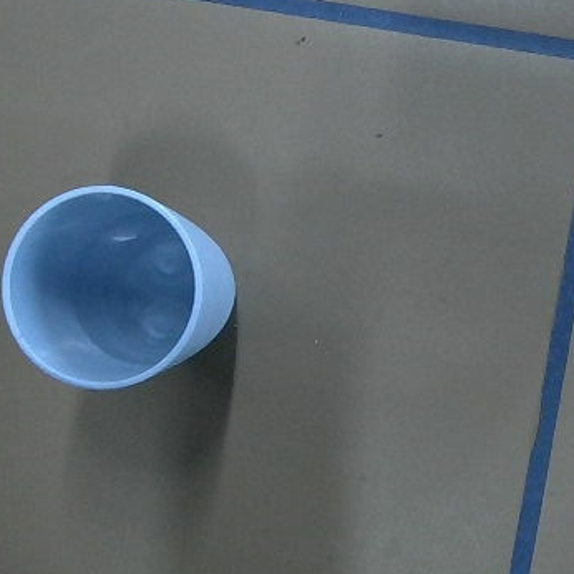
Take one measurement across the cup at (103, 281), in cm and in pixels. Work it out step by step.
Real size ~ 8.2 cm
Endpoints: (34, 212), (182, 360)
Size in the image = sqrt((182 - 34)**2 + (360 - 212)**2) = 209 px
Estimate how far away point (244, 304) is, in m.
0.397
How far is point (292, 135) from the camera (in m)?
0.398
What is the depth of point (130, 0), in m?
0.405
